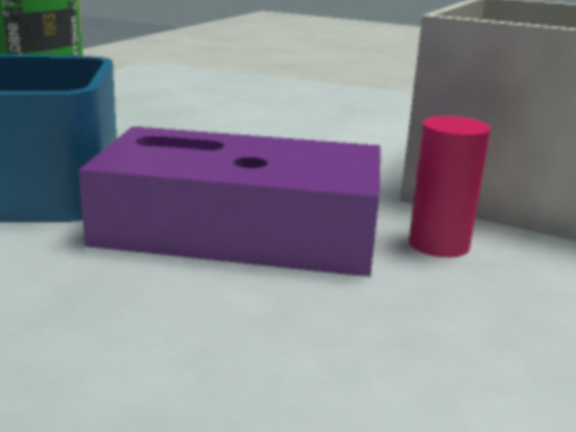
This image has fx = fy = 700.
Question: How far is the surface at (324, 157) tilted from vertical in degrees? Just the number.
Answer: 90

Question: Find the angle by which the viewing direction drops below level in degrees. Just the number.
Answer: 23

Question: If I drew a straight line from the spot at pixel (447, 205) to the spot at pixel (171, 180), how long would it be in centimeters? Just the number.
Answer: 12

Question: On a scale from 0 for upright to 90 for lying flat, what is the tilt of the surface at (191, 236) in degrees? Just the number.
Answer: 0

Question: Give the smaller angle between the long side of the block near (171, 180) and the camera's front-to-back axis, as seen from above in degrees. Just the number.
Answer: 84

